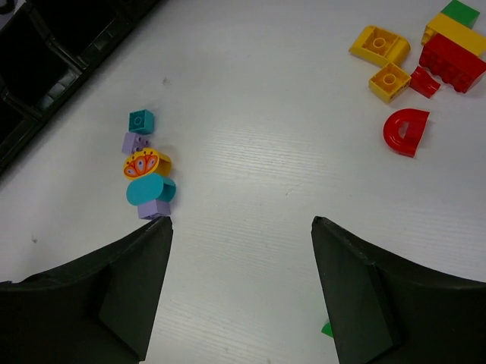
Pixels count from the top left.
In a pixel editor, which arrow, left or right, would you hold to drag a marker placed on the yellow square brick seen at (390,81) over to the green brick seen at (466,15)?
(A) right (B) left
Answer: A
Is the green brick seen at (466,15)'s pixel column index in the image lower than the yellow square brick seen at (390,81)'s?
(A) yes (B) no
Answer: B
